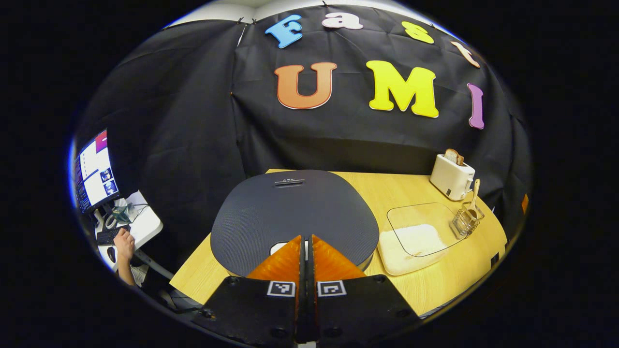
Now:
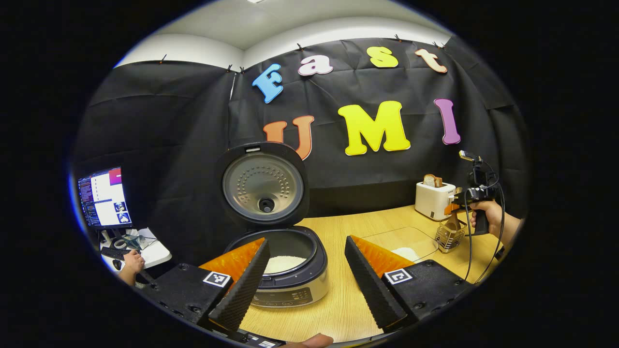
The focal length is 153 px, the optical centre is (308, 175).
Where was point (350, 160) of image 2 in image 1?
[373, 114]
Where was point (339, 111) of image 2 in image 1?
[368, 64]
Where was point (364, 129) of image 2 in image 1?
[393, 86]
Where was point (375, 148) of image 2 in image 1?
[402, 107]
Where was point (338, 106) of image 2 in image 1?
[366, 59]
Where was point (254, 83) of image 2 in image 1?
[268, 31]
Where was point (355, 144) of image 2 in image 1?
[381, 98]
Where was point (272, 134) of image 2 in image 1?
[285, 76]
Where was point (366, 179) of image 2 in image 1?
[387, 138]
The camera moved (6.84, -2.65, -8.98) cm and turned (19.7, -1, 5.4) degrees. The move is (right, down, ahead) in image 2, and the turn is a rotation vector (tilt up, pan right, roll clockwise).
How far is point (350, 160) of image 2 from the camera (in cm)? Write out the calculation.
Match in image 1: (373, 114)
Lens distortion: too large to triangulate
Depth ≈ 73.1 cm
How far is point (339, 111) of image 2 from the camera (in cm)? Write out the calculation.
Match in image 1: (368, 64)
Lens distortion: too large to triangulate
Depth ≈ 71.1 cm
